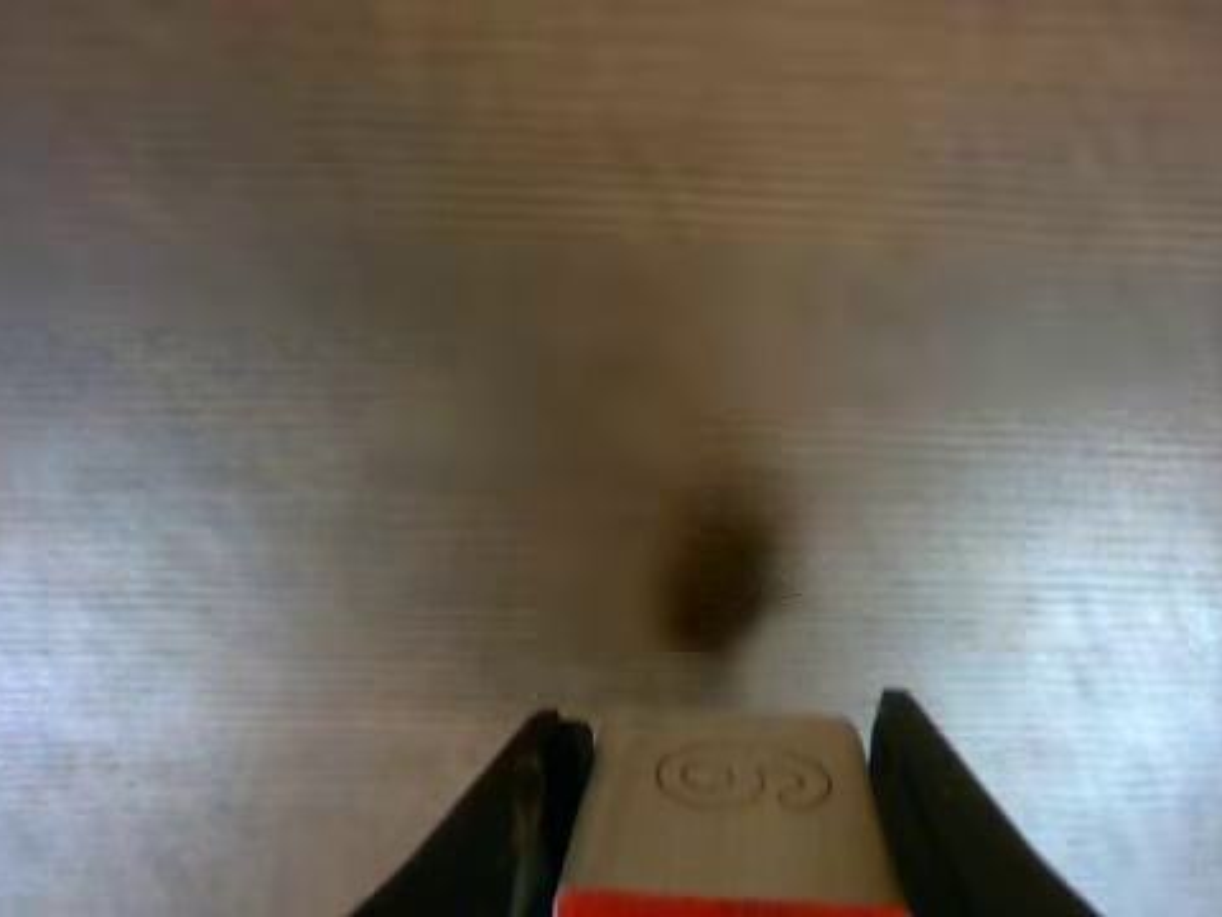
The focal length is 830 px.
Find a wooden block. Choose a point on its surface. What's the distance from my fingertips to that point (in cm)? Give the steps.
Where the fingertips would meet: at (692, 753), depth: about 9.5 cm
Wooden block: at (726, 824), depth: about 7.7 cm
Ahead = object depth - fingertip depth = 7.7 - 9.5 = -1.8 cm
Right of the fingertips: about 0.3 cm
Down from the fingertips: about 0.0 cm
Straight-line distance = sqrt(ahead^2 + right^2 + down^2) = sqrt((-1.8)^2 + 0.3^2 + 0.0^2) = 1.8 cm
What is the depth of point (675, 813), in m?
0.078
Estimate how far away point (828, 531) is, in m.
0.107
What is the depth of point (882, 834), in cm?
7.8
